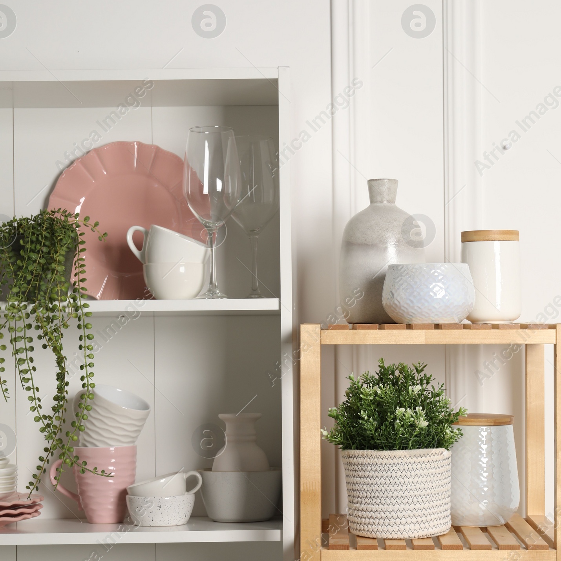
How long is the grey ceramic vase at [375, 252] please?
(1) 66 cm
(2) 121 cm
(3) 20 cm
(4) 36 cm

(3)

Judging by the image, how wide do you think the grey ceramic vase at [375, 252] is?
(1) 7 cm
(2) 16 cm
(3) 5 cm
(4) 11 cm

(4)

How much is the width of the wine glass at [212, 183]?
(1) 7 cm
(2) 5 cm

(1)

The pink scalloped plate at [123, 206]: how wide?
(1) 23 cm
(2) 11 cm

(1)

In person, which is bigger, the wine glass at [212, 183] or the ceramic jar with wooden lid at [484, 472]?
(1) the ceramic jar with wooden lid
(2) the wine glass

(2)

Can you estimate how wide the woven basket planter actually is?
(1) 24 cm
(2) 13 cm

(2)

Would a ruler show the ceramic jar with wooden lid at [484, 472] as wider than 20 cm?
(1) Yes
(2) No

(2)

